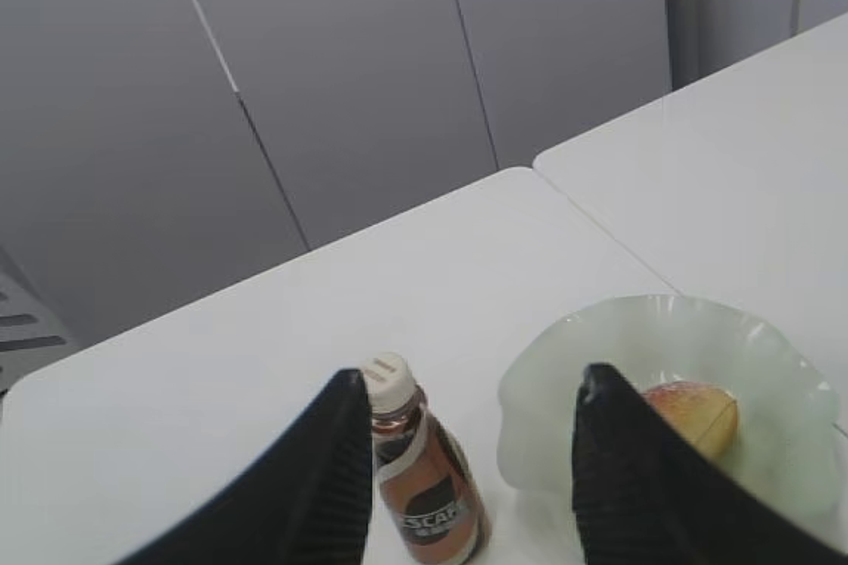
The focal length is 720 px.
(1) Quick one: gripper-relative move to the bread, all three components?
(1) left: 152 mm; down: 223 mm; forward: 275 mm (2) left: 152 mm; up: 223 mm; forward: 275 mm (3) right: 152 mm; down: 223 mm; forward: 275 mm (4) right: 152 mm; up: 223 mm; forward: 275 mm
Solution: (3)
